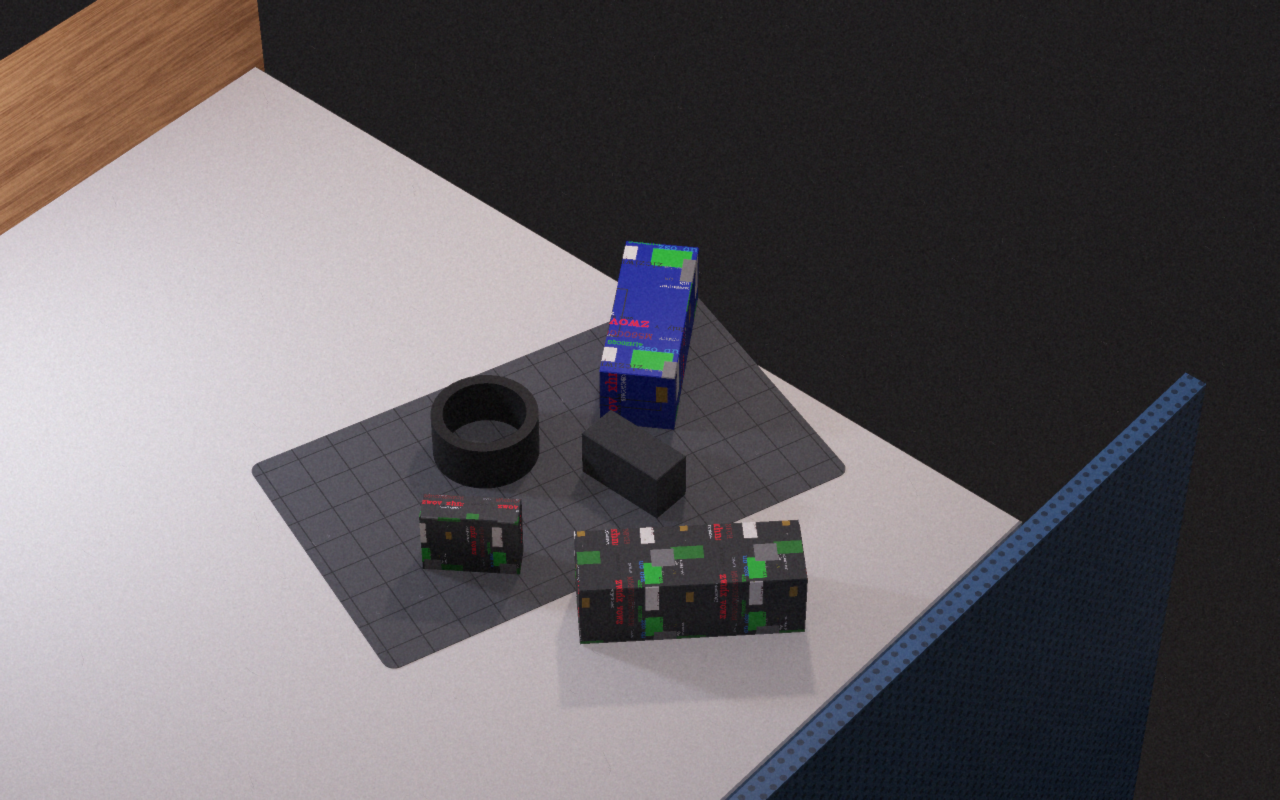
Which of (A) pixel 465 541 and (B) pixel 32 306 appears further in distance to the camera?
(B) pixel 32 306

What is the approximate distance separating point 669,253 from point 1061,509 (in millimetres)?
624

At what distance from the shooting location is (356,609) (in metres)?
2.767

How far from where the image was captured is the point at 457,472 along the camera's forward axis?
2.864 metres

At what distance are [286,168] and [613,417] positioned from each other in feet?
1.714

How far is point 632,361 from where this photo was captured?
9.480 ft

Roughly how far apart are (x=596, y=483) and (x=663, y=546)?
0.549 ft

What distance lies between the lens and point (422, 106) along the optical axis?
439.0 cm

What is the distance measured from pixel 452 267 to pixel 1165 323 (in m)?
1.318

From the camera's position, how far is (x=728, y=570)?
270.6 cm

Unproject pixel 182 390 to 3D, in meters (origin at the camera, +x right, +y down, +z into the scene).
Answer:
(-0.425, -0.009, 2.960)

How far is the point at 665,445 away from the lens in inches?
111.69

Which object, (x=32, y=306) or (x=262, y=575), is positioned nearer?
(x=262, y=575)

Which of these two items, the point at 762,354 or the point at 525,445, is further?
the point at 762,354

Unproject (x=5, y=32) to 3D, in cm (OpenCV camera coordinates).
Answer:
(-89.8, -52.0, 450.6)

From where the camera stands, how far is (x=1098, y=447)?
154.51 inches

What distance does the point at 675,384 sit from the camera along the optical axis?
113.69 inches
